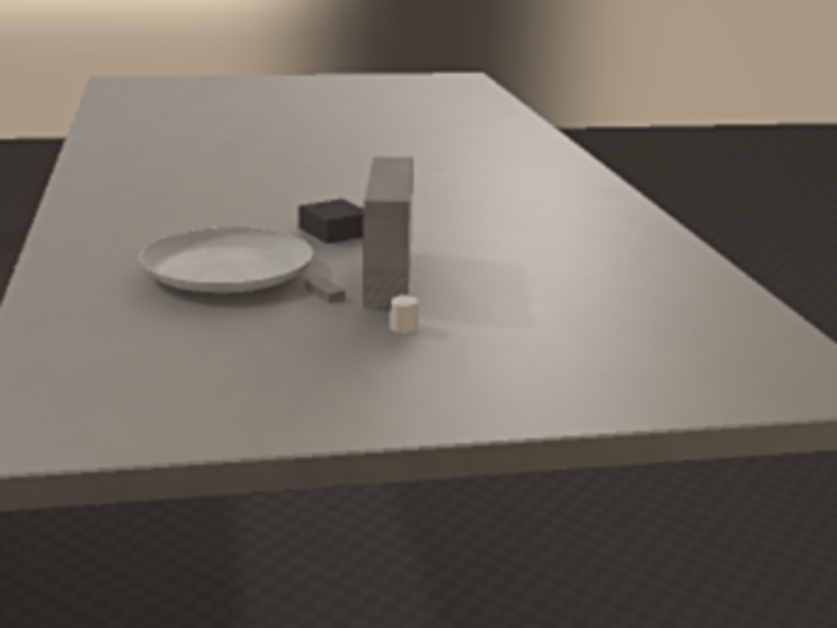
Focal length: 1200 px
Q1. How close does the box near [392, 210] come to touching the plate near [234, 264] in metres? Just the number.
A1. 0.059

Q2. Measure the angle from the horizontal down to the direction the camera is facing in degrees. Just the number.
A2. 22

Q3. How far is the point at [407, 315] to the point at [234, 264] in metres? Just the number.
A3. 0.252

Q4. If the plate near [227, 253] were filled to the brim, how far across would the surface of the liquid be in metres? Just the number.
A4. 0.178

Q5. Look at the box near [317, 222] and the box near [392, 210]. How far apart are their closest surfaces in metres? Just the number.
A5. 0.048

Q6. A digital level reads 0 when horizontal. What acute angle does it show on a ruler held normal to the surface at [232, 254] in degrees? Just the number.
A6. 88

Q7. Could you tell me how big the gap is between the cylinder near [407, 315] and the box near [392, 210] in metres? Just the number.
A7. 0.036

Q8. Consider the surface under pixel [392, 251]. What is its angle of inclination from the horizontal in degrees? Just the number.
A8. 90

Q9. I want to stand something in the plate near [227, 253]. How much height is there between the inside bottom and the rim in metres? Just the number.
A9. 0.017

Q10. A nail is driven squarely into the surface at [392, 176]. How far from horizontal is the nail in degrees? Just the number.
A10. 90

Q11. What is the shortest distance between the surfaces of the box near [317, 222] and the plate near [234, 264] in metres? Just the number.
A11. 0.053

